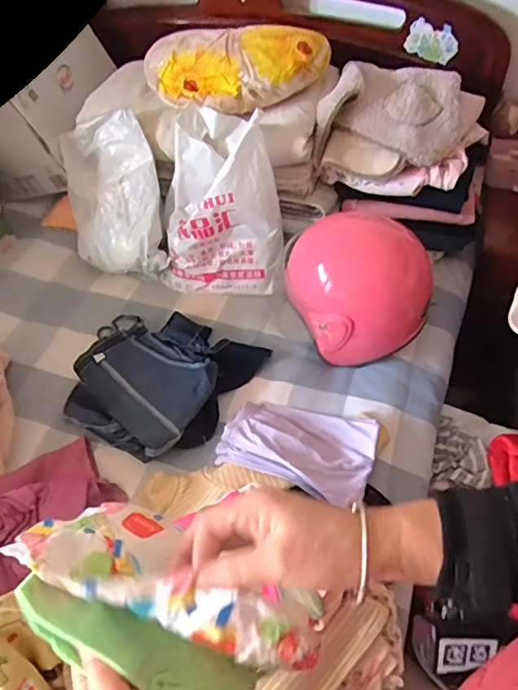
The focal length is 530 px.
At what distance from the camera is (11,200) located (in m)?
1.357

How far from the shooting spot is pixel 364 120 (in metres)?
1.047

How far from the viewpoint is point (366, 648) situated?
0.682 meters

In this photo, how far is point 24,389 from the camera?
1.006 m

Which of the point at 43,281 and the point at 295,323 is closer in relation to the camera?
the point at 295,323

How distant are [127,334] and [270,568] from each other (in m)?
0.751

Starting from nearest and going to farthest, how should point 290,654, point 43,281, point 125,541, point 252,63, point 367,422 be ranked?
point 290,654 < point 125,541 < point 367,422 < point 252,63 < point 43,281

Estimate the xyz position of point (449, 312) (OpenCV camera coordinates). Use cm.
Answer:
(37.7, -6.5, 105.2)

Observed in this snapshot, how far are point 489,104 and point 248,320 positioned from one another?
27.94 inches

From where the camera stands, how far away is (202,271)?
1.103 metres

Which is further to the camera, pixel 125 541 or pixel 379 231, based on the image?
pixel 379 231

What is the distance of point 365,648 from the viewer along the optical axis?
0.682 meters

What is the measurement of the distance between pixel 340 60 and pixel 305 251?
0.585 m

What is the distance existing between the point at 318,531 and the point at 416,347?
73.2 cm

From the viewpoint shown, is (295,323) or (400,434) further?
(295,323)

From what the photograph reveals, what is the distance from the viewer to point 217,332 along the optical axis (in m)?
1.065

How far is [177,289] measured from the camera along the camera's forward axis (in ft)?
3.759

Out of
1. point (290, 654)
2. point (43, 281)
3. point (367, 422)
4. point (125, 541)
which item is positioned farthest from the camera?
point (43, 281)

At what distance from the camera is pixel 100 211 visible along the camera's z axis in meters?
1.113

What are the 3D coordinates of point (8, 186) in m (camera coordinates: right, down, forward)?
(-0.629, -0.398, 1.339)

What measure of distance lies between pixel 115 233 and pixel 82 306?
169 millimetres

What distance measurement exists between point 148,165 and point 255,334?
0.403m

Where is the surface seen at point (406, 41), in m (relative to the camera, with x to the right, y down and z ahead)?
(0.327, -0.671, 1.180)
